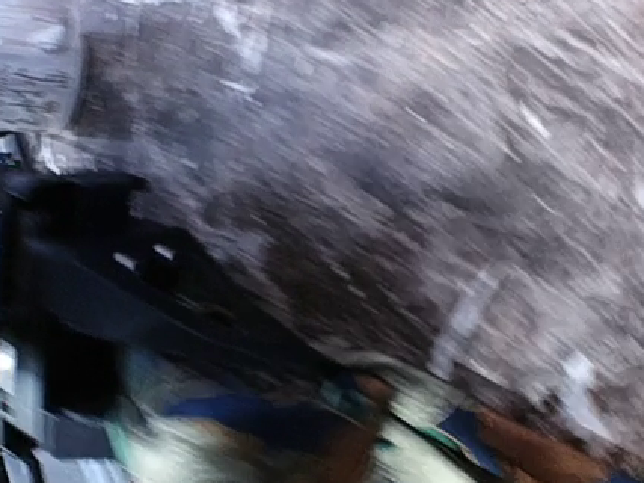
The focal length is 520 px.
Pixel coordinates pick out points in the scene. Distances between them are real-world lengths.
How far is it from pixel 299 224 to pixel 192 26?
122 mm

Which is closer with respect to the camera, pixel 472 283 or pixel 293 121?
pixel 472 283

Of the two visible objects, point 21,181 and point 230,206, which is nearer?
point 21,181

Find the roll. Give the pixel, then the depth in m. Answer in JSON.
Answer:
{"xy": [228, 468], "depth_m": 0.110}

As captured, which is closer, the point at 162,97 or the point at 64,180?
the point at 64,180

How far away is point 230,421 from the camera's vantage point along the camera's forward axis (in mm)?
111

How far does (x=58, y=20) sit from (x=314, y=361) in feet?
1.003

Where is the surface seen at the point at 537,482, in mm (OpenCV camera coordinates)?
(52, 55, 106)

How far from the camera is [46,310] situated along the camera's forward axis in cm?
12.9

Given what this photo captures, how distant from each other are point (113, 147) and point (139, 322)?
198 mm

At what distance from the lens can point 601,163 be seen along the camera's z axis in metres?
0.101

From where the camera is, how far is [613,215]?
10.0 cm

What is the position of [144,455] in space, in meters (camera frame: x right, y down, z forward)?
(-0.043, 0.053, 0.115)

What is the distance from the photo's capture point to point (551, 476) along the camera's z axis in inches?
4.09

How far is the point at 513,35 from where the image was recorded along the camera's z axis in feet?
0.378

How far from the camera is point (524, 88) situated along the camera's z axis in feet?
0.374

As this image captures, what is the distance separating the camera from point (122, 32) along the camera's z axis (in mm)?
288

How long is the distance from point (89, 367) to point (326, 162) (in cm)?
9.8
